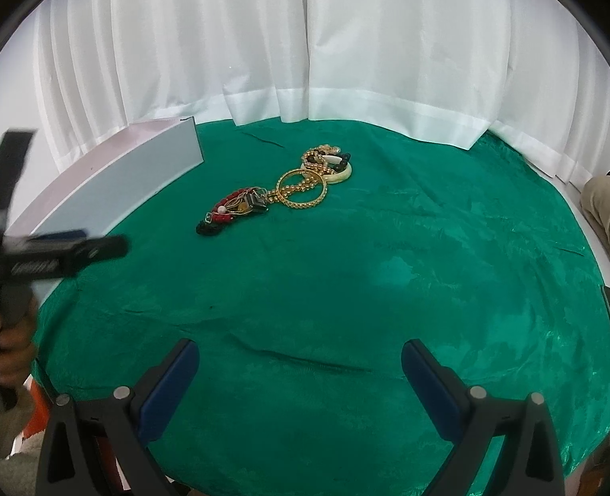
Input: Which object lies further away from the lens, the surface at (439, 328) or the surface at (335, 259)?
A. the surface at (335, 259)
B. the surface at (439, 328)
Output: A
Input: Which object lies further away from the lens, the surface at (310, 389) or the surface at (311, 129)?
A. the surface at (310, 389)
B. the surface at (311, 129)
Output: B
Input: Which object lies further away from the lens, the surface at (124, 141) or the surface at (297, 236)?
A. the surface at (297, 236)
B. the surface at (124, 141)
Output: B
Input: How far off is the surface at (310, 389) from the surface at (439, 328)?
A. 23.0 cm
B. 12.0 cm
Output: B
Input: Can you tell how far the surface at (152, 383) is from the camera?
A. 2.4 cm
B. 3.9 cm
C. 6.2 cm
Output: C
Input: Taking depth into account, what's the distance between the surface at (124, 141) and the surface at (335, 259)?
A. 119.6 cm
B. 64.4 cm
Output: B
